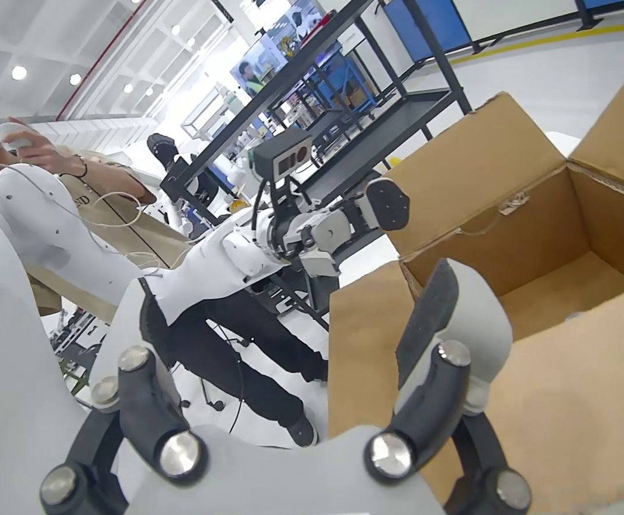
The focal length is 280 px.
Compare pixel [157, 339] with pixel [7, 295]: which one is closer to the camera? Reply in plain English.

That would be pixel [157, 339].

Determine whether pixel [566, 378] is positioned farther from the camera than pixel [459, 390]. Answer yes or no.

yes

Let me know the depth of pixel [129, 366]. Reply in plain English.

Depth: 7.3 cm.

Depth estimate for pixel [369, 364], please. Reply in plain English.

The depth is 30.8 cm.

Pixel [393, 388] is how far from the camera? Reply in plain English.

Close to 27.8 cm.

